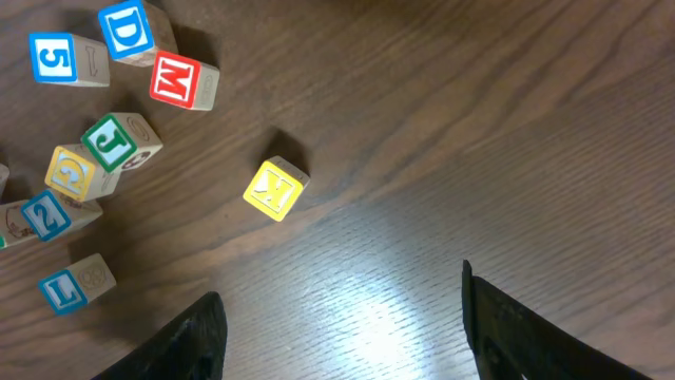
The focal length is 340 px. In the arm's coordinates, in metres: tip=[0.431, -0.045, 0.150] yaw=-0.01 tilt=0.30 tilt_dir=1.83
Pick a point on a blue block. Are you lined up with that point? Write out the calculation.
Blue block: pixel (122, 19)
Spot straight below the gripper: (353, 206)
Error right in the image ≈ -0.143 m
Error up in the image ≈ 0.122 m
Image right, in the arm's axes = (cos(yaw), sin(yaw)) = (cos(-0.01), sin(-0.01)) = (1.000, -0.010)
Image up, in the arm's axes = (-sin(yaw), cos(yaw)) = (0.010, 1.000)
Move = error right · image right + error up · image up = -0.143 · (1.000, -0.010) + 0.122 · (0.010, 1.000) = (-0.142, 0.123) m
Target = tip + move = (0.431, -0.045) + (-0.142, 0.123) = (0.289, 0.078) m
Distance to move = √((-0.142)² + 0.123²) = 0.188 m
Lined up (within 0.02 m)? 0.188 ≥ 0.02, so no
